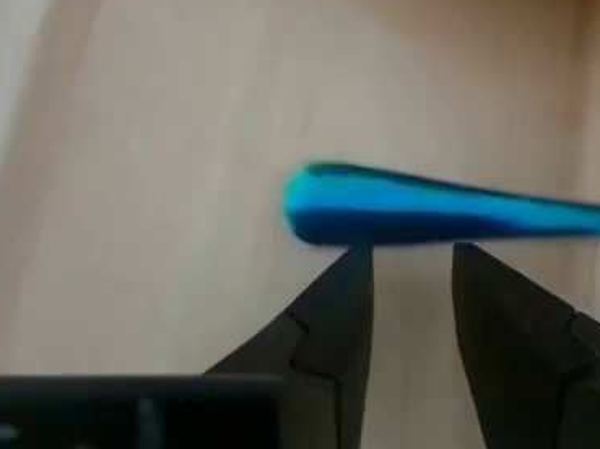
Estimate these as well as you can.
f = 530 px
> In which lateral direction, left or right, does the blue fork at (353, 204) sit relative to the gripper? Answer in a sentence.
To bring the tool in line with the blue fork at (353, 204), nudge it left.
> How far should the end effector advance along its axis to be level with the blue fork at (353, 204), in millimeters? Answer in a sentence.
Counting only the direction the gripper points, the blue fork at (353, 204) is ahead of the jaw tips by 8 mm.
